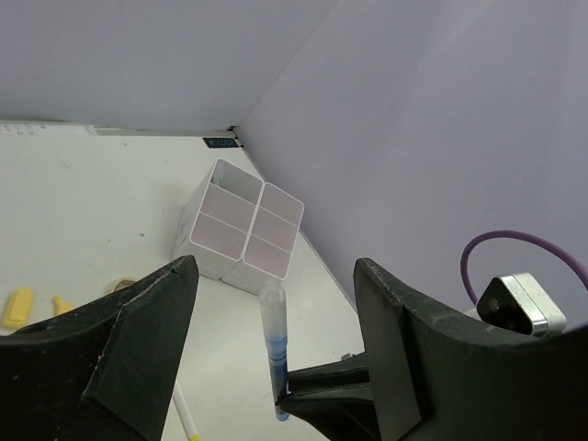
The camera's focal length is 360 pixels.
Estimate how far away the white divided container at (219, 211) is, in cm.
62.1
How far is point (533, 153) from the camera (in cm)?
64.2
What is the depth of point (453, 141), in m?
0.713
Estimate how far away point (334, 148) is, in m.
0.859
